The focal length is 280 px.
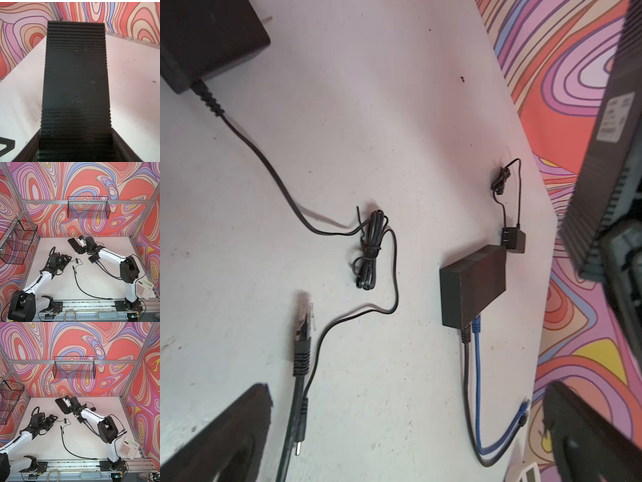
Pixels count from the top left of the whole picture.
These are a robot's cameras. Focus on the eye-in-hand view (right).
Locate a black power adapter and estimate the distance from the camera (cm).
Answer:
(186, 33), 12.5 cm

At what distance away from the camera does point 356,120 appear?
22.9 cm

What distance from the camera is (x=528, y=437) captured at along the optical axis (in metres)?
0.701

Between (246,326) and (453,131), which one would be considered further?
(453,131)

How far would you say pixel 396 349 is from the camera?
11.22 inches

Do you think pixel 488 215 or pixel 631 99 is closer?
pixel 631 99

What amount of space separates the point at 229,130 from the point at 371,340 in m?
0.185

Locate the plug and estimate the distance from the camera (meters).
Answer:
[305, 316], 0.202 meters

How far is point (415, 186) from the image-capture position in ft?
0.960

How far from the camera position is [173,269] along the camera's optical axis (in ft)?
0.482

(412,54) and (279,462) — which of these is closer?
(279,462)

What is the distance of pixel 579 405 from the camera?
78 mm

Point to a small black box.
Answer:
(473, 288)

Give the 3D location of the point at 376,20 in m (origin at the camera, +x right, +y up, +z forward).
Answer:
(-0.020, 0.175, 0.240)

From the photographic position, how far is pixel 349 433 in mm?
244

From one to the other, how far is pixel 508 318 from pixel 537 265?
196 mm

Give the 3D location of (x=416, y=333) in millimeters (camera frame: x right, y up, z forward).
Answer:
(17, -93, 308)

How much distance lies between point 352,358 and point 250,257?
0.118 meters

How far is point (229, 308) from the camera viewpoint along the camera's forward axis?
0.549ft

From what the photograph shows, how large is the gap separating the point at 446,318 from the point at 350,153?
21.3cm
